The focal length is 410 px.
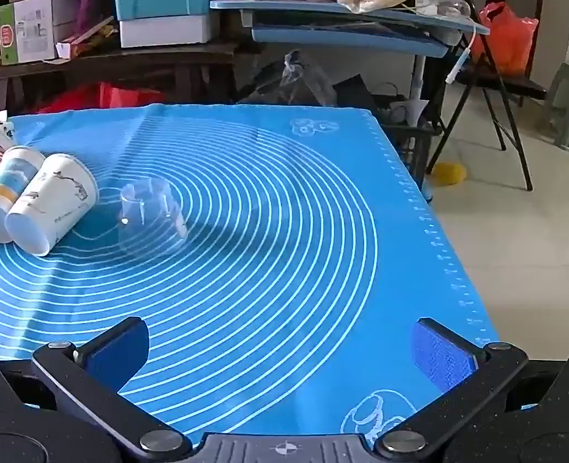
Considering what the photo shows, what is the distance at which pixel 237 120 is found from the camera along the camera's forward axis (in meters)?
0.571

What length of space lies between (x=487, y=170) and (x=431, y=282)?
4.621ft

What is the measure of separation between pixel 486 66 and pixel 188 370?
1335 millimetres

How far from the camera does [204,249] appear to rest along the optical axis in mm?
325

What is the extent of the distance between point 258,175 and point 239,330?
0.703ft

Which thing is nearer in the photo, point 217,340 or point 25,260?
point 217,340

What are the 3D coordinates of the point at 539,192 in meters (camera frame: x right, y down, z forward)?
(1.022, -0.156, 1.421)

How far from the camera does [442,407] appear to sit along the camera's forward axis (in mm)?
65

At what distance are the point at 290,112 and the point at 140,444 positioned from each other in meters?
0.586

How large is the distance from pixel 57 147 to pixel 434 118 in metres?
1.271

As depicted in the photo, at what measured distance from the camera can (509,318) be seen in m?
0.900

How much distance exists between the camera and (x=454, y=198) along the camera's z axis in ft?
4.402

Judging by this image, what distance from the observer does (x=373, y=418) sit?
20.4 centimetres

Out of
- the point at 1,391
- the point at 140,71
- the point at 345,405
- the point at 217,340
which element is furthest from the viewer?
the point at 140,71

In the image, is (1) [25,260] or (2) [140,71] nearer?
(1) [25,260]

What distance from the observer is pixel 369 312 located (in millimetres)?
273

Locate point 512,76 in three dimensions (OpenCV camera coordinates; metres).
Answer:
(0.823, -0.558, 1.247)

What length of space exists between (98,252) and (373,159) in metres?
0.322

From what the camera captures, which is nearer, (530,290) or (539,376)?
(539,376)

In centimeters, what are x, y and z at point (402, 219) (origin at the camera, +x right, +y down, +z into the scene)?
(10.9, -1.1, 37.0)

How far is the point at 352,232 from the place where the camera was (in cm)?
34.9

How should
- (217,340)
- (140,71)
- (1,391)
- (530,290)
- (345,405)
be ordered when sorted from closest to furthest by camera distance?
(1,391) < (345,405) < (217,340) < (530,290) < (140,71)

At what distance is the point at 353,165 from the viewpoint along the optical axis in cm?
46.0
